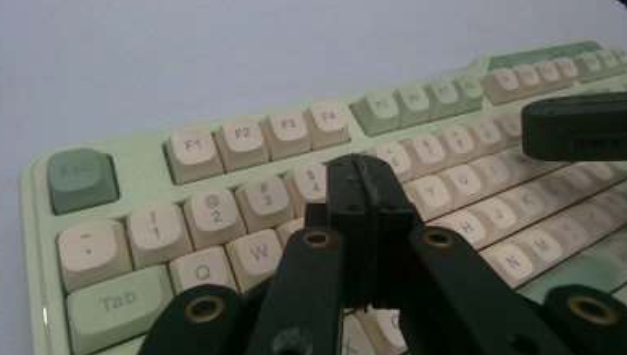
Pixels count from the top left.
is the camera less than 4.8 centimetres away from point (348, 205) no
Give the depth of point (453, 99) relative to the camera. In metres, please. Depth: 0.175 metres.
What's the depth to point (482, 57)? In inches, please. Roughly 8.7 inches from the viewpoint.
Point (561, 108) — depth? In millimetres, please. Depth: 145 millimetres.
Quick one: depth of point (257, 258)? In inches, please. Estimated at 4.5 inches.
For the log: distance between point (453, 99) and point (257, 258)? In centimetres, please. Around 12.6 centimetres, point to point.
